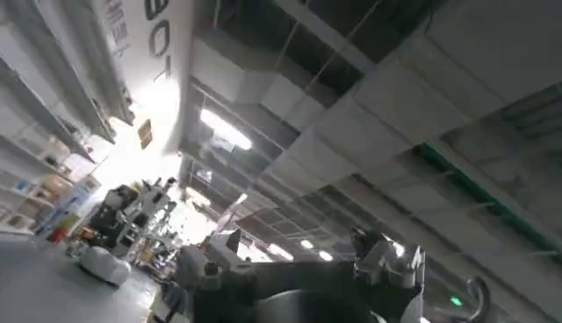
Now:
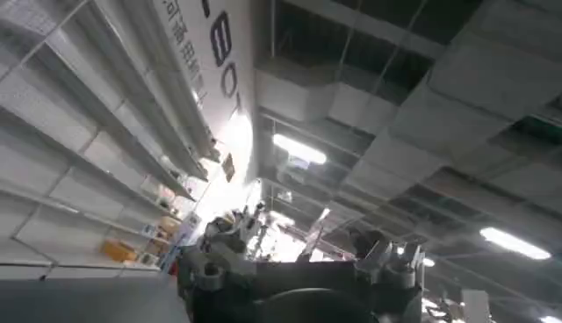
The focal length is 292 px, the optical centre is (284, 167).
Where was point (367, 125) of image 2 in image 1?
[295, 121]
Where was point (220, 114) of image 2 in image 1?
[143, 73]
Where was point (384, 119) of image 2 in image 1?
[311, 119]
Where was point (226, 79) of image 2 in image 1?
[157, 37]
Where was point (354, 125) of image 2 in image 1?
[283, 117]
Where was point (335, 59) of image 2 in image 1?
[276, 48]
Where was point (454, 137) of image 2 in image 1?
[367, 148]
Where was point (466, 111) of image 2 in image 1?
[380, 128]
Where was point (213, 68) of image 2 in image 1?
[142, 20]
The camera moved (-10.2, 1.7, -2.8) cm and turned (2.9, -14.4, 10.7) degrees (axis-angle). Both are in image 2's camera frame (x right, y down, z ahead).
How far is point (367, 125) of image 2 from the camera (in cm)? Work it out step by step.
Same point in image 1: (295, 121)
Lens distortion: small
With the camera's turn undone = (295, 121) rotated by (-2.9, 14.4, -10.7) degrees = (362, 126)
Parallax in x = 362 - 367 = -5 px, too small to triangulate
Depth by eye ~ 603.2 cm
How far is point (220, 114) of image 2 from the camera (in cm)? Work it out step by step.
Same point in image 1: (143, 73)
Lens distortion: small
With the camera's turn undone = (143, 73) rotated by (-2.9, 14.4, -10.7) degrees = (214, 115)
Parallax in x = 214 - 220 = -6 px, too small to triangulate
Depth by eye ~ 458.7 cm
